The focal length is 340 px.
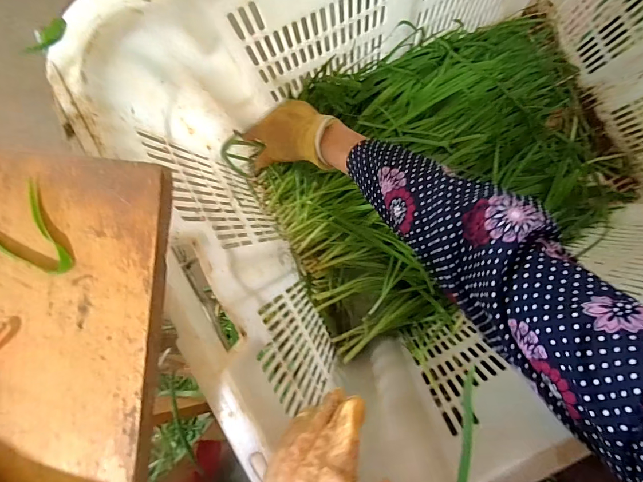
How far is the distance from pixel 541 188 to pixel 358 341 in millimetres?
396

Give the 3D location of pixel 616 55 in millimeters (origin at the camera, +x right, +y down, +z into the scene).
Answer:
(453, -284, 477)

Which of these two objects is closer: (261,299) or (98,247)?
(98,247)

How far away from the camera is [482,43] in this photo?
0.53 meters

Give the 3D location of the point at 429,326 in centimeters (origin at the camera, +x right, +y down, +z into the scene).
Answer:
(17.5, 13.8, 53.1)

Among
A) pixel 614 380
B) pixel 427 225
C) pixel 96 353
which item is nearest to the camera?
pixel 614 380

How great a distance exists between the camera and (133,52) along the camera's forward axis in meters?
0.30

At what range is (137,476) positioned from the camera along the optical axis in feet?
0.66

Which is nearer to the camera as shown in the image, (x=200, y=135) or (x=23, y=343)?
(x=23, y=343)

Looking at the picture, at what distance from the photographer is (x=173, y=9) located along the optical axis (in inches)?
10.81

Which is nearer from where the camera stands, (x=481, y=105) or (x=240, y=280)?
(x=240, y=280)

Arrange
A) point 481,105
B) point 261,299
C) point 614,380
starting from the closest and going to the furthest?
1. point 614,380
2. point 261,299
3. point 481,105

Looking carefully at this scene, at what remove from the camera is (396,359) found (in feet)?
1.59

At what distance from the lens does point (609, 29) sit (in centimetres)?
46.9

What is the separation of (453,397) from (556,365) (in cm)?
17.8

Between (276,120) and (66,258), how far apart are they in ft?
0.98

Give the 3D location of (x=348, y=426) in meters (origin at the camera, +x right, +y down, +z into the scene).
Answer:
(0.014, 0.089, 0.163)

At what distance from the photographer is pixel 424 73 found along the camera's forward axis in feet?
1.70

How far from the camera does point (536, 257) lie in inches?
8.65

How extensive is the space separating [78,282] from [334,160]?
0.27m

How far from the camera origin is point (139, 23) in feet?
0.90

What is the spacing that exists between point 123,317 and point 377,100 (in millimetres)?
463

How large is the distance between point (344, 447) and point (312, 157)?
1.006 ft
